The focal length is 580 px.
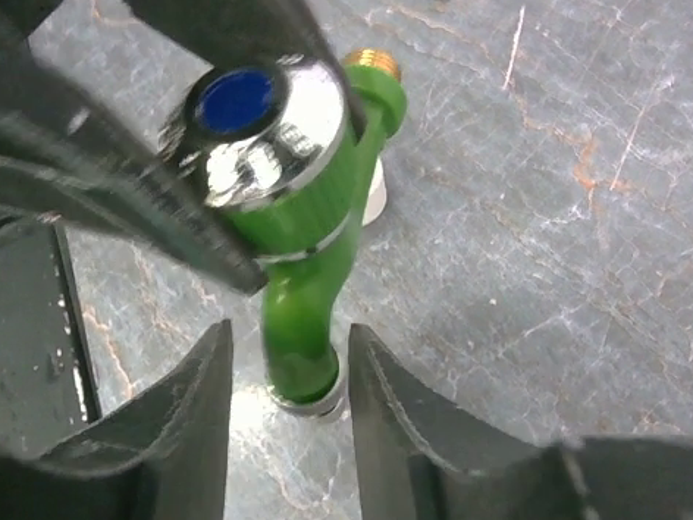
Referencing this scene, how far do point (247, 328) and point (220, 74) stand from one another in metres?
0.220

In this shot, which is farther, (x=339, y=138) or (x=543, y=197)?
(x=543, y=197)

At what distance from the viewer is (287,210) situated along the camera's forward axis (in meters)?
0.108

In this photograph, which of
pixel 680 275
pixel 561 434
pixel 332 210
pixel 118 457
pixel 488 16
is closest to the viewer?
pixel 118 457

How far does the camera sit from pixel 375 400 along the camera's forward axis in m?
0.101

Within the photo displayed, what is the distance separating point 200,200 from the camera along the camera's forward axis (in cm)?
10.5

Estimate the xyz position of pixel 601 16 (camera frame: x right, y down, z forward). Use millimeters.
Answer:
(159, -153, 371)

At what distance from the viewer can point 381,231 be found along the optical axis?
33.0 cm

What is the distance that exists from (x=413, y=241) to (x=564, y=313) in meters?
0.086

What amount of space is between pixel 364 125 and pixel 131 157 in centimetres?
6.4

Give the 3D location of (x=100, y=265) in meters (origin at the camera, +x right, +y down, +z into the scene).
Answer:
(-0.152, 0.003, 0.345)

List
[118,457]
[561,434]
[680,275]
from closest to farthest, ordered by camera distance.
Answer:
[118,457] < [561,434] < [680,275]

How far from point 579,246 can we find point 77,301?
0.291 m

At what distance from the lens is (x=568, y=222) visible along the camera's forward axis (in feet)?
1.042

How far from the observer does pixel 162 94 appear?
1.296 ft

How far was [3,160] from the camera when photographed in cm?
9.4

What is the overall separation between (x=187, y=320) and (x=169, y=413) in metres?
0.243

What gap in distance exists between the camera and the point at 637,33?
362 millimetres

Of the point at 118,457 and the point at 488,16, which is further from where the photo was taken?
the point at 488,16

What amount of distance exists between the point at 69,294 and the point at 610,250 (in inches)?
12.17

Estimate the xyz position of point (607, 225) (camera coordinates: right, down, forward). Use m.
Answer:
(0.137, -0.018, 0.314)

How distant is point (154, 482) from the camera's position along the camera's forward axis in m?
0.065

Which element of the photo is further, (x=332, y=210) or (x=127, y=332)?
(x=127, y=332)
